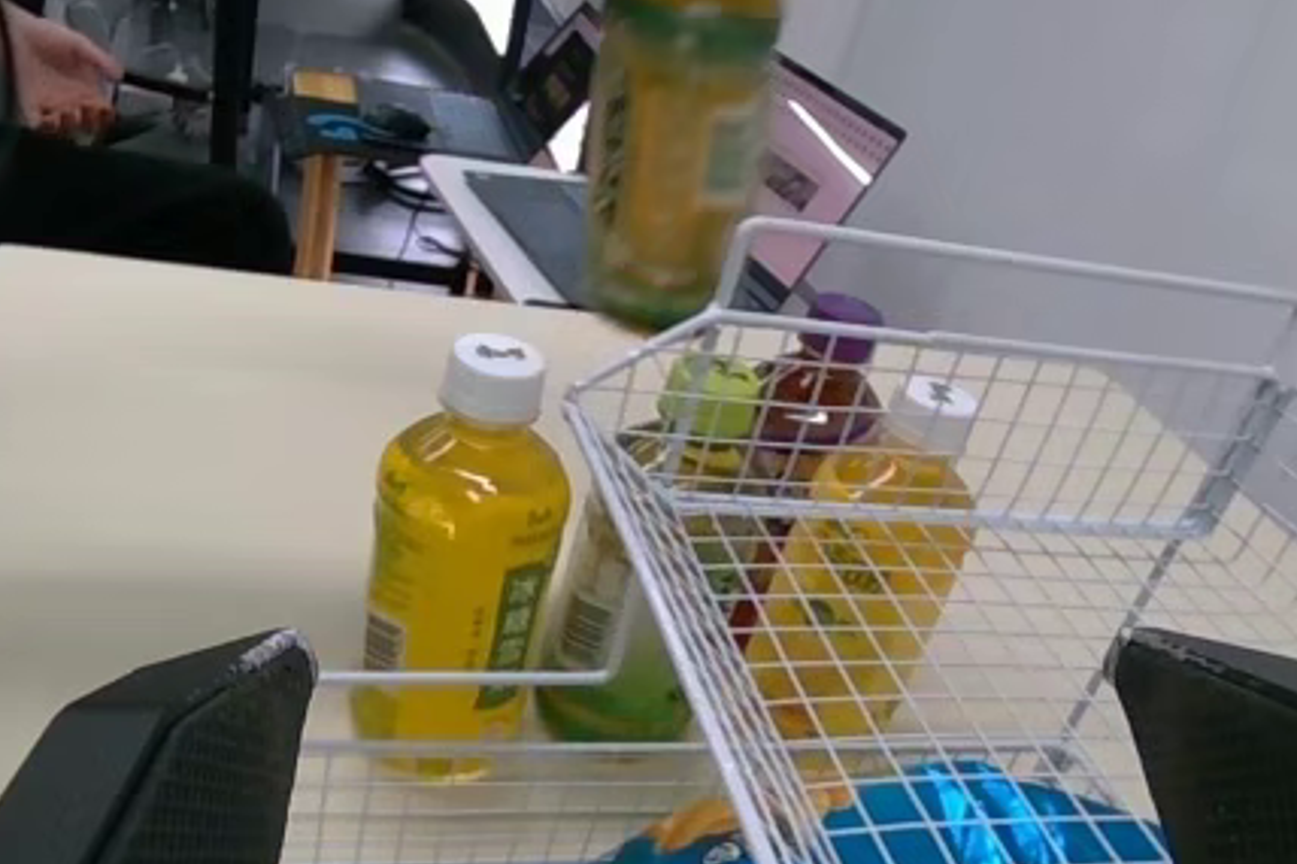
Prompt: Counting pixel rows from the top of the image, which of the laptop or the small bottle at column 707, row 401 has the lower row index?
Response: the laptop

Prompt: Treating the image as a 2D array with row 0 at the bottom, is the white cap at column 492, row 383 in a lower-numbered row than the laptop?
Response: yes

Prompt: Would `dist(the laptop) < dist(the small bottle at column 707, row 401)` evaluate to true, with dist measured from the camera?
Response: no

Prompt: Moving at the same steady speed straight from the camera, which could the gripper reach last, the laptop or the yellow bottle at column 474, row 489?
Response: the laptop

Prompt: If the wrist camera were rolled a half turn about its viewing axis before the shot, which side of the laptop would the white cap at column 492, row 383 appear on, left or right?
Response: right

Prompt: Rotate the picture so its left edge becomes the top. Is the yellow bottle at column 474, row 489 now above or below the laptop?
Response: above

